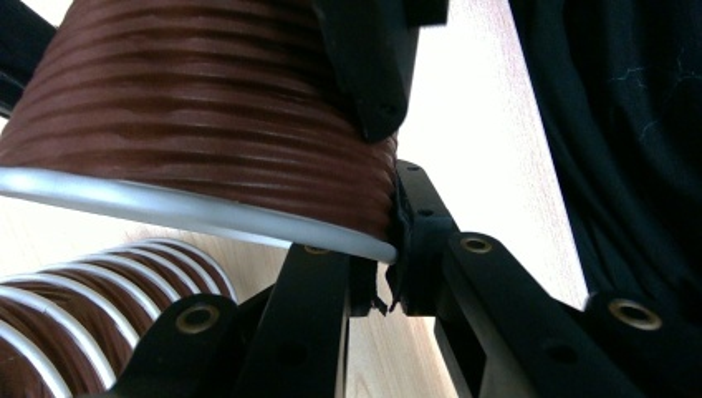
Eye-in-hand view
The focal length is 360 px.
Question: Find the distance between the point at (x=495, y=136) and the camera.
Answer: About 18.1 centimetres

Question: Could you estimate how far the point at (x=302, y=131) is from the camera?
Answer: About 5.2 centimetres

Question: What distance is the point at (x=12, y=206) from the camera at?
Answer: About 20.7 centimetres

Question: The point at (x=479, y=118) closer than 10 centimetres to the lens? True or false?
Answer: False

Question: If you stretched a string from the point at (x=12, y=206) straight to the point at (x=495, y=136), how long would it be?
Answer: About 27.3 centimetres

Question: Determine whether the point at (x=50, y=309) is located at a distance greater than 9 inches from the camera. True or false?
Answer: False

